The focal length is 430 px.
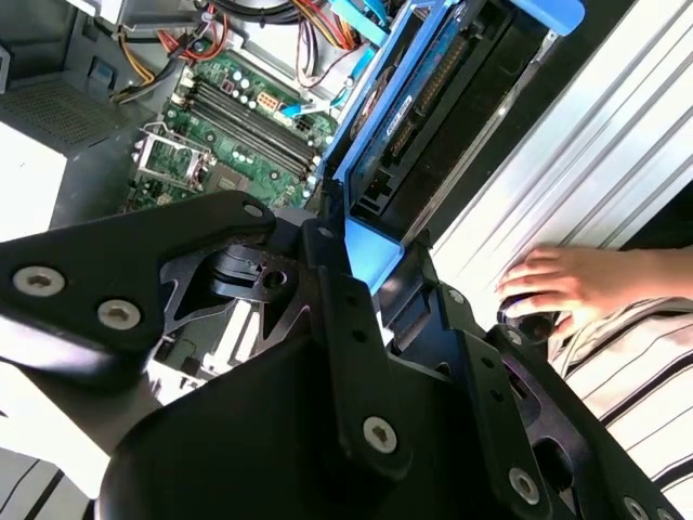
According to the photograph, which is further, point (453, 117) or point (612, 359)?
point (612, 359)

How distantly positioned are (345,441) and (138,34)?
18.23 inches

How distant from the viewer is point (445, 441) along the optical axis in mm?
77

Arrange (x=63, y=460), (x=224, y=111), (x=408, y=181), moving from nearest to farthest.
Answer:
(x=63, y=460) < (x=408, y=181) < (x=224, y=111)

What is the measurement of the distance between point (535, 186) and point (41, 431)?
1.589 ft

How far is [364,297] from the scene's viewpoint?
0.094 m

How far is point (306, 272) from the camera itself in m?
0.101

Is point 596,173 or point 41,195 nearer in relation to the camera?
point 41,195

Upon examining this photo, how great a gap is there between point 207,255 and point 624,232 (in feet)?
1.706

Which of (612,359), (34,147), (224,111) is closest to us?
(34,147)

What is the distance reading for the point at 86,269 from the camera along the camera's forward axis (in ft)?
0.229

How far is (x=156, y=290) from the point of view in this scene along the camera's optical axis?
7.3cm

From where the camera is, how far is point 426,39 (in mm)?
137

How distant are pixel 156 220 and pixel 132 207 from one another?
0.448 meters

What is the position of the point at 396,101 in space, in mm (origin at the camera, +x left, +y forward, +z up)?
(-18, 145, 53)

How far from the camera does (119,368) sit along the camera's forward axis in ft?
0.206

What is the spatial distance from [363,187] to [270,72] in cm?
31.7

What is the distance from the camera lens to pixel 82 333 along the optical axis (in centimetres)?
6.1

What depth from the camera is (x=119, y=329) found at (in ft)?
0.210

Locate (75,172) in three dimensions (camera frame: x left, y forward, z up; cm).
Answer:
(21.3, 33.6, 6.7)

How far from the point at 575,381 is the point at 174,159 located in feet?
2.203

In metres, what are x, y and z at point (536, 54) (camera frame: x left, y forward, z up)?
(-0.056, 0.125, 0.060)

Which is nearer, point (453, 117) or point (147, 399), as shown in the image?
point (147, 399)
